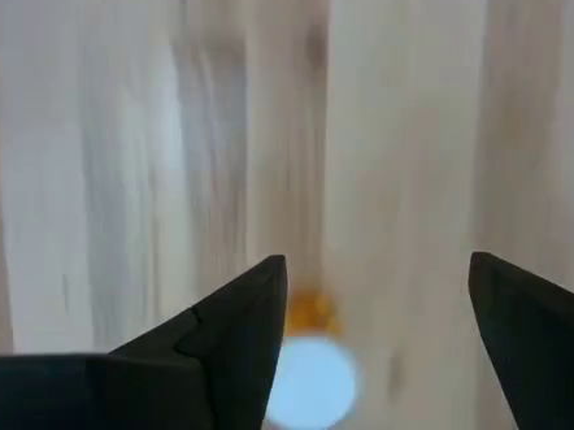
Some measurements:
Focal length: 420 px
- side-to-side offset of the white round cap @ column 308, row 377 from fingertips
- Left by 0.9 inches.
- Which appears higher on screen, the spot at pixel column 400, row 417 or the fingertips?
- The fingertips.
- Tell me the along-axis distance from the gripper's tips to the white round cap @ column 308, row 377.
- 1.9 inches.
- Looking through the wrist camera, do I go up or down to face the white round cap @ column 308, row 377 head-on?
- Down.
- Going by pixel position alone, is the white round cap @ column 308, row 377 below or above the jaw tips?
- Below.
